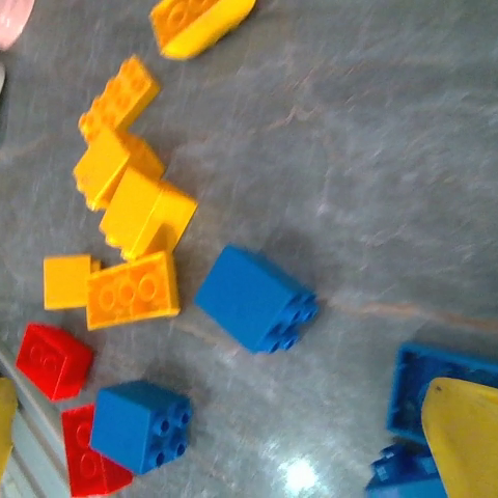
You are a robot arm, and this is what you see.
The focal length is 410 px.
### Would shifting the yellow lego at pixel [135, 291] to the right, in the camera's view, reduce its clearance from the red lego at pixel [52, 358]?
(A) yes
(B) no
(B)

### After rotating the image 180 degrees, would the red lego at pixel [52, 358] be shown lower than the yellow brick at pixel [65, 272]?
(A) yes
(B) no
(B)

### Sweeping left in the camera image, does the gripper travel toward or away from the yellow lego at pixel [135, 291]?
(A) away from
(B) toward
(B)

